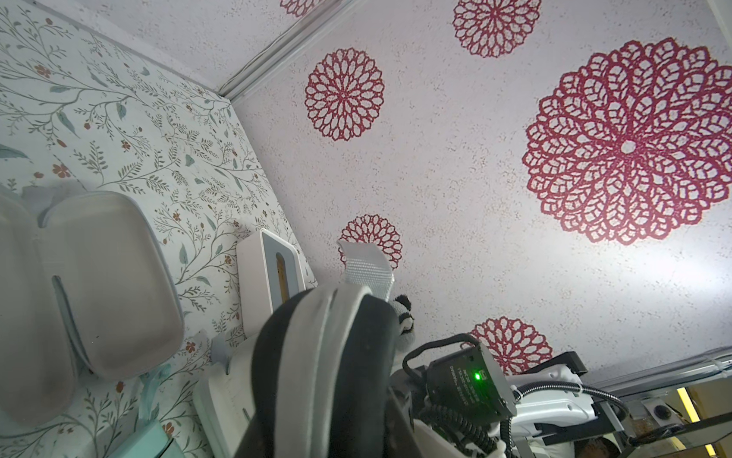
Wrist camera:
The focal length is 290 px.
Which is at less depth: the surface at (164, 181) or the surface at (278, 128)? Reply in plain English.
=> Comparing the surface at (164, 181) with the surface at (278, 128), the nearer to the camera is the surface at (164, 181).
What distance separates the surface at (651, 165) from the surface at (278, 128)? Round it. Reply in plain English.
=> Taking depth into account, the surface at (651, 165) and the surface at (278, 128) are 0.84 meters apart.
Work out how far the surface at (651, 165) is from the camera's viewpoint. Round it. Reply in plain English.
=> The z-distance from the camera to the surface at (651, 165) is 0.67 meters.
